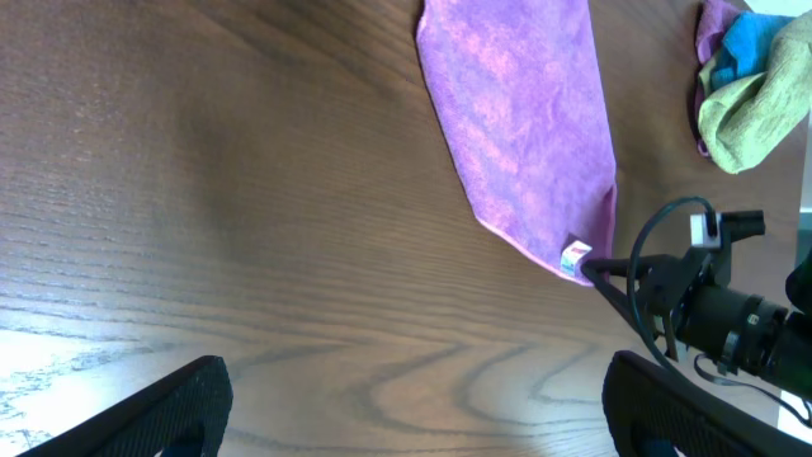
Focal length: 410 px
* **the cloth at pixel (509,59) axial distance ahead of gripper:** 31.4 centimetres
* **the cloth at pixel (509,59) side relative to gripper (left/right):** right
